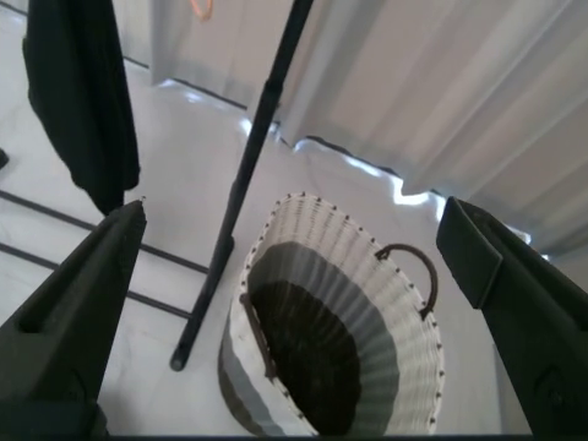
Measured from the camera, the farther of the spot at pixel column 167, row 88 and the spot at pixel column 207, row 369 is the spot at pixel column 167, row 88.
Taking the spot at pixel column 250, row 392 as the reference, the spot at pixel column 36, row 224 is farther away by 12 in.
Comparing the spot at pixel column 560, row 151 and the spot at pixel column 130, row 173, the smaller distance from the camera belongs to the spot at pixel column 130, row 173.
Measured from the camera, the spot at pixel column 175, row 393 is 37 in away.
